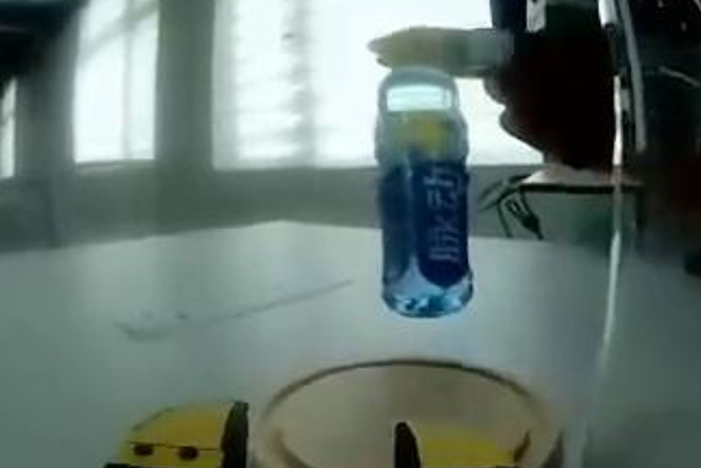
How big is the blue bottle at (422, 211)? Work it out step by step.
Actual size ≈ 18.1 cm
Endpoints: (418, 68), (426, 316)
Apparent size = √((426 − 418)² + (316 − 68)²) = 248 px
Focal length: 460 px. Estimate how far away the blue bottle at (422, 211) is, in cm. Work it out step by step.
Distance from the camera = focal length × actual size ÷ apparent size = 460 × 18.1 ÷ 248 = 33.6 cm
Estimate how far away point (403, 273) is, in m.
0.331
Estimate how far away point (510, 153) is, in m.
1.397
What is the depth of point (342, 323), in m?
0.452
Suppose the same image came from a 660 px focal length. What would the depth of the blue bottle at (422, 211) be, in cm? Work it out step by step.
Distance from the camera = focal length × actual size ÷ apparent size = 660 × 18.1 ÷ 248 = 48.2 cm
